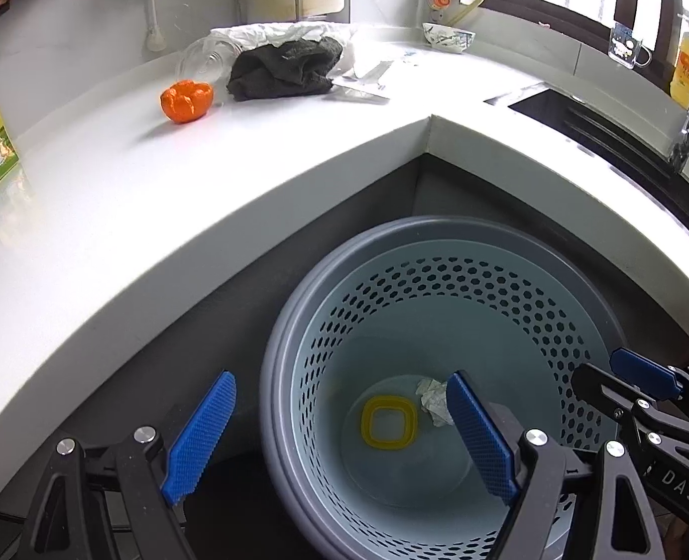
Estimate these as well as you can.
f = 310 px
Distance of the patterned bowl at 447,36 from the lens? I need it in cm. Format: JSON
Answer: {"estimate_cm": 46.1}
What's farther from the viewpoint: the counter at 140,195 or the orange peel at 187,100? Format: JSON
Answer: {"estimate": "orange peel"}
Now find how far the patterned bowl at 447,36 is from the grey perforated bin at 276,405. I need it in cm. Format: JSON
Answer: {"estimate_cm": 69.6}
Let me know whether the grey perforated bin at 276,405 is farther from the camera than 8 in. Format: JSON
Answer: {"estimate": false}
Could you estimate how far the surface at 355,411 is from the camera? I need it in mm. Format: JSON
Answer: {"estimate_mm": 369}
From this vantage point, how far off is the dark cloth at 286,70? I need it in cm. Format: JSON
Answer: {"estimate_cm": 20.8}
